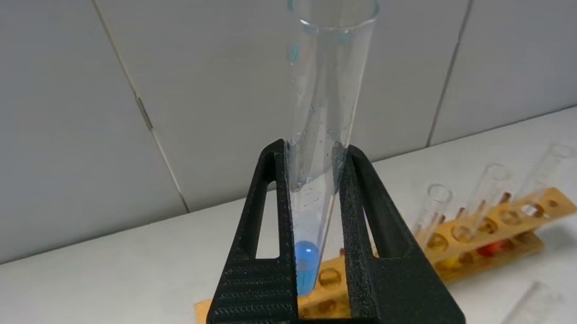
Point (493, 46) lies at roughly 18.7in from the camera.
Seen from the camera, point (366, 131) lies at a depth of 20.4in.
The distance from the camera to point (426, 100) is 20.1in.
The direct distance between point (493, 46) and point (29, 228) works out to 26.9in.
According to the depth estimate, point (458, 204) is 19.4in from the camera.
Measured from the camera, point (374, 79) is 18.0in away.
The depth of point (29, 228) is 18.2in.
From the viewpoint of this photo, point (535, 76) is 21.3in away.
